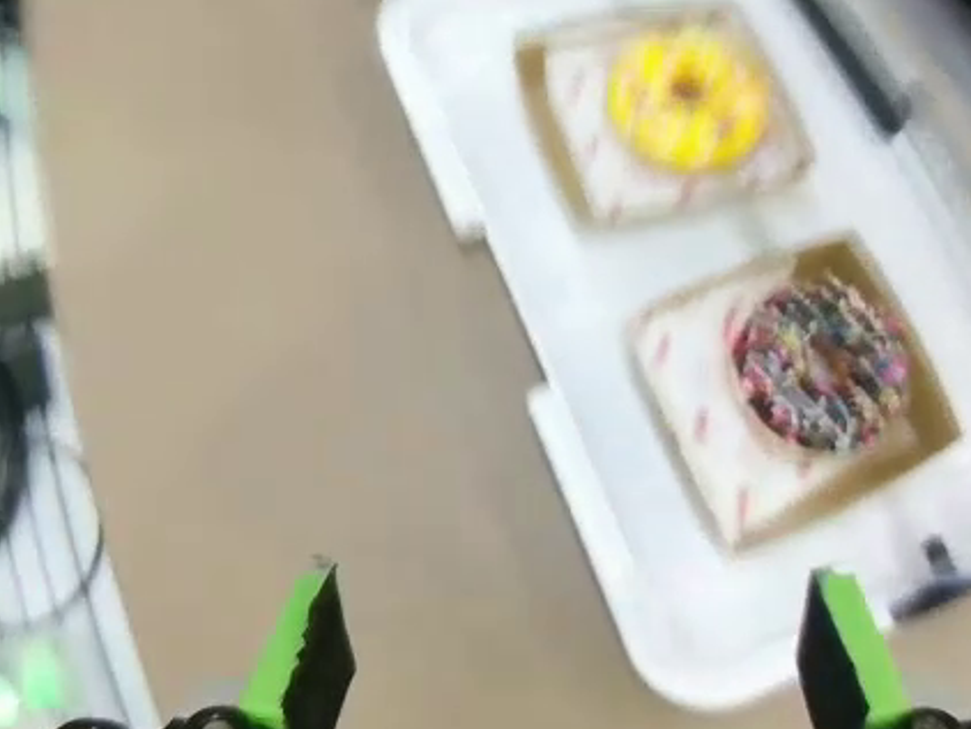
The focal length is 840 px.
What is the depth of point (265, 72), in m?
0.498
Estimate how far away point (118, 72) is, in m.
0.499
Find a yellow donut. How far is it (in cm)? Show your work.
Location: (689, 97)
Edges: (608, 102), (767, 102)
Apparent span = 767 − 608 = 159 px
Real span ≈ 9.2 cm
Distance = focal length × real span / apparent span = 840 × 9.2 / 159 = 48.6 cm
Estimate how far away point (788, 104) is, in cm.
45.9
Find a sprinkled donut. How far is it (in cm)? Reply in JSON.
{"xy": [822, 369], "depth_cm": 40.6}
